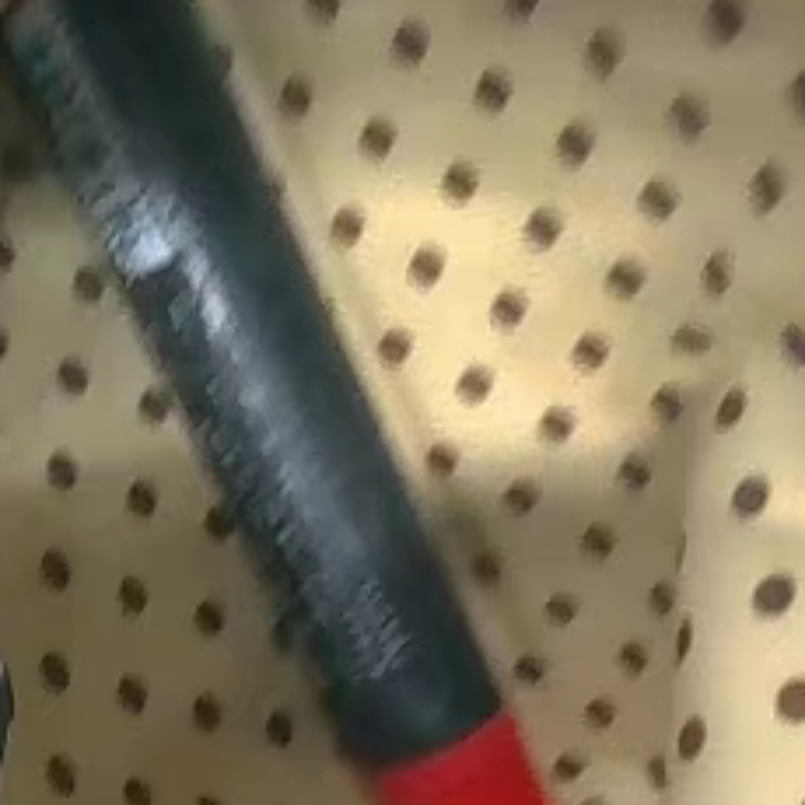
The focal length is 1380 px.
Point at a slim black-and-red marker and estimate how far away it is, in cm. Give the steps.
Location: (281, 488)
Endpoints: (213, 478), (374, 407)
Apparent size = √((374 - 213)² + (478 - 407)²) = 176 px
True size ≈ 1.7 cm
Depth = focal length · true size / apparent size = 1380 · 1.7 / 176 = 13.3 cm
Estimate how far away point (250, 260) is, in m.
0.13
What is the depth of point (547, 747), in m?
0.14
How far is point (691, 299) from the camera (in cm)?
12.7
